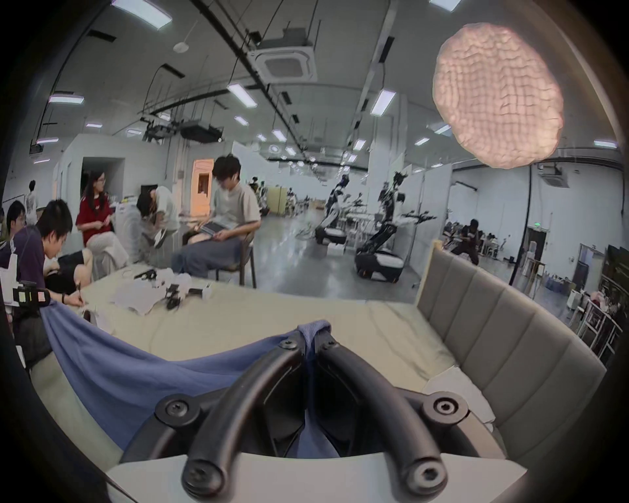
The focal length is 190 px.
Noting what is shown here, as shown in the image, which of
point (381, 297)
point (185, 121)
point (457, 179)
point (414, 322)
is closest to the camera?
point (414, 322)

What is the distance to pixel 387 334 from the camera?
0.711 metres

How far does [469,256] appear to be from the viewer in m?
3.125

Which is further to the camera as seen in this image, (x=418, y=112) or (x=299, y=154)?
(x=299, y=154)

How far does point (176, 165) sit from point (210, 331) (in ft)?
25.846

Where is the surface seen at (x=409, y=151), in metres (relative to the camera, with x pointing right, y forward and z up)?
(3.439, 5.603, 3.676)

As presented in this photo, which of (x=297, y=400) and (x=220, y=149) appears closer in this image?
(x=297, y=400)

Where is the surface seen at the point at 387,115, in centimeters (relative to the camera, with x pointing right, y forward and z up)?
(234.5, 463.6, 440.8)

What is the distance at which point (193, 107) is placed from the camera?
14.808ft

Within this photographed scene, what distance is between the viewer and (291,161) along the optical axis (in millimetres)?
6937

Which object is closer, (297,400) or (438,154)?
(297,400)

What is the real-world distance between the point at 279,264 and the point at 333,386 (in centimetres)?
276.5

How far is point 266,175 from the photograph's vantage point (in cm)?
699.0

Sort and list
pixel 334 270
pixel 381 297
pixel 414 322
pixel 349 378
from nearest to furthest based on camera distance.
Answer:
pixel 349 378 → pixel 414 322 → pixel 381 297 → pixel 334 270

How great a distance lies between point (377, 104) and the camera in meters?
3.198

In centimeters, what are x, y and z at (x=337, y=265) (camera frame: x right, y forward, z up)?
(37.3, 297.7, -20.8)

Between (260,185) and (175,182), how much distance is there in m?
3.509

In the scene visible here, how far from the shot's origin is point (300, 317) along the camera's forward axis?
2.617 ft

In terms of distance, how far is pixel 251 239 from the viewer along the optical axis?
4.879 ft

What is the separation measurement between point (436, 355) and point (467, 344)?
135 mm

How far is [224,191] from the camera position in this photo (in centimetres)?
138.9

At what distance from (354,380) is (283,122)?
6993mm

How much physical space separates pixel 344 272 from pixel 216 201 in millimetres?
1946
